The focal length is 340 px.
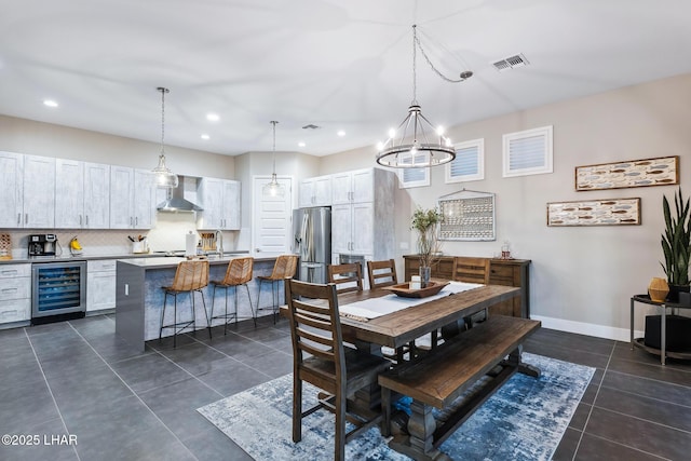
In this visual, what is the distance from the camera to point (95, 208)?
18.5 feet

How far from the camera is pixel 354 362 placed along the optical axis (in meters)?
2.22

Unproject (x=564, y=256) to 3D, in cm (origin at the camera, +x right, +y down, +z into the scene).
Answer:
(292, 35, 454)

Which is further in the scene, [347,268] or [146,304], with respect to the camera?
[146,304]

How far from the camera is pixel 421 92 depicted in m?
4.29

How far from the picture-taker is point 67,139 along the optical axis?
5.59m

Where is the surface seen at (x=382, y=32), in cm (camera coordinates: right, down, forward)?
(33, -176, 302)

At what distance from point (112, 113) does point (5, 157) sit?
160cm

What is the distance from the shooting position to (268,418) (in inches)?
96.1

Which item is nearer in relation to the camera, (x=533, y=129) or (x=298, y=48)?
(x=298, y=48)

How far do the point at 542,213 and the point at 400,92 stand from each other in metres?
2.58

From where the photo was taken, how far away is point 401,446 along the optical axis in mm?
2025

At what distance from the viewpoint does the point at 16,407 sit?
257 centimetres

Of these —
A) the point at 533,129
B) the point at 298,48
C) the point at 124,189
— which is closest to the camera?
the point at 298,48

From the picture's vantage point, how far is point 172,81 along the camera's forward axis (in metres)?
3.94

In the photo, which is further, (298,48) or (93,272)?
(93,272)

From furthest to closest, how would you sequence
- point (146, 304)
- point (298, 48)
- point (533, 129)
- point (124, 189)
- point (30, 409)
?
point (124, 189) > point (533, 129) > point (146, 304) > point (298, 48) > point (30, 409)

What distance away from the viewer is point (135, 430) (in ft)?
7.50

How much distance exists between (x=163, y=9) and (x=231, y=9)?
53 centimetres

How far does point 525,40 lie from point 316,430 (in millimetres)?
3685

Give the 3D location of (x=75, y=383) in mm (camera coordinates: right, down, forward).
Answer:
(-2369, 1343, 2979)

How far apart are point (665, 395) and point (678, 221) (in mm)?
1774

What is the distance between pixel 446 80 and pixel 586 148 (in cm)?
211
